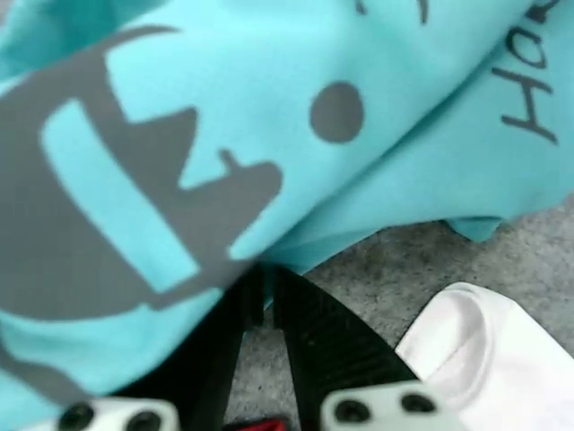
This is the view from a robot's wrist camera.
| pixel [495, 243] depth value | 0.13 m |
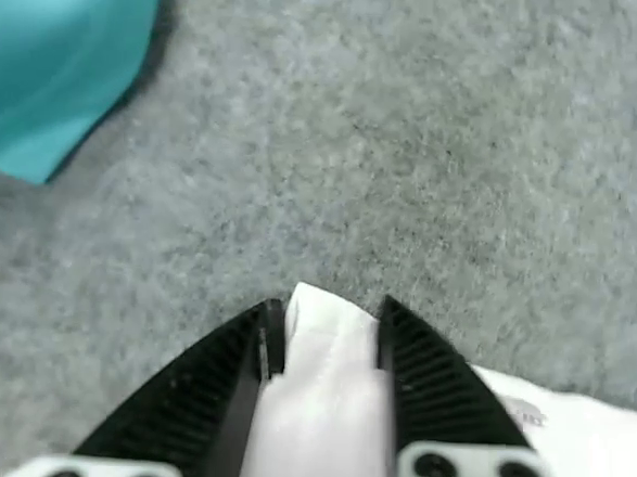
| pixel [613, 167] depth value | 0.15 m |
